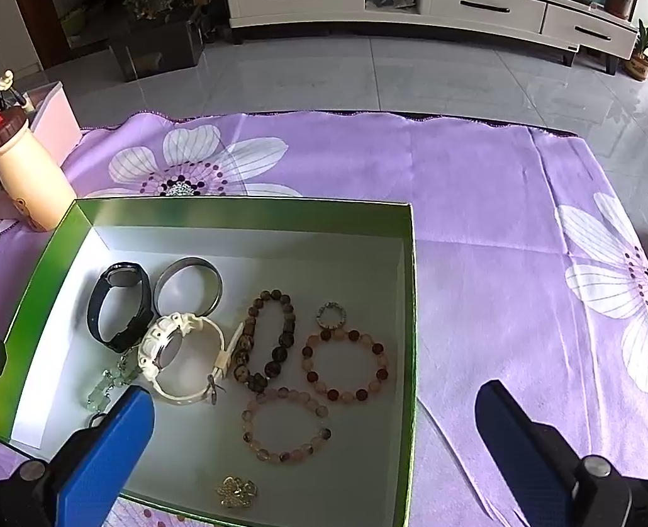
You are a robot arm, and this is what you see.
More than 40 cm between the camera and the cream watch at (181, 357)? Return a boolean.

false

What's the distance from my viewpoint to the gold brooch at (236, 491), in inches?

It's 8.4 in away.

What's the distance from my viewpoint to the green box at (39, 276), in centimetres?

The green box at (39, 276) sits about 24.3 cm away.

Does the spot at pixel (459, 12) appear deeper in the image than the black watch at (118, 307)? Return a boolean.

true

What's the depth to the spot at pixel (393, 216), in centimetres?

About 26.3 cm from the camera.

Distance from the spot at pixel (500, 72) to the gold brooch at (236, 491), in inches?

The distance is about 68.9 in.

